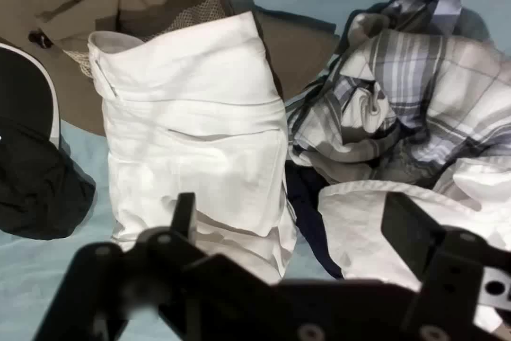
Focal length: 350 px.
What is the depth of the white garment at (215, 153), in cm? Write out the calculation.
Physical size ≈ 18.7 cm
Edges: (108, 167), (286, 144)
Size in the image = √((286 - 108)² + (167 - 144)²) = 179 px
Distance from the camera = focal length × physical size / size in the image = 350 × 18.7 / 179 = 36.6 cm
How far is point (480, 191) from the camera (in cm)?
30.7
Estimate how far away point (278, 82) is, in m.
0.38
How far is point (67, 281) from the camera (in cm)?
9.4
